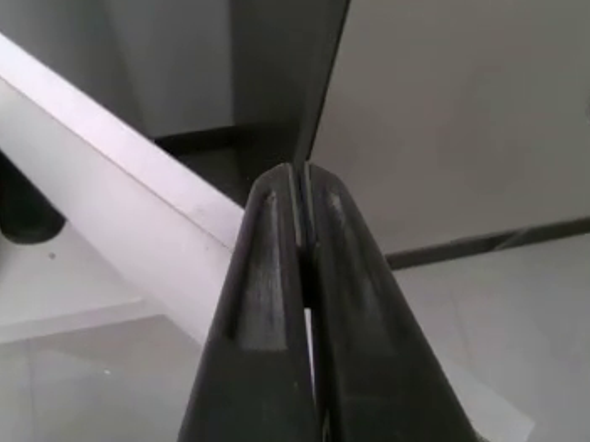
Question: What is the distance between the camera and the point at (x=123, y=336) (cm)? A rough figure will do. Return JSON.
Answer: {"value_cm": 94}

Question: Depth of the point at (x=19, y=264) from the viewer (cm)? A rough figure will do. Return JSON.
Answer: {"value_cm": 83}

Question: which one closer to camera, the point at (x=453, y=264) or the point at (x=155, y=178)? Return JSON.
Answer: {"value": "point at (x=155, y=178)"}

Question: What is the depth value of the point at (x=553, y=251) (cm)? A rough figure will do. Return JSON.
Answer: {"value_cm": 106}

Question: Q: distance between the point at (x=155, y=178) and the point at (x=553, y=251) (cm)? A rough figure will do. Return JSON.
Answer: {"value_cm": 102}

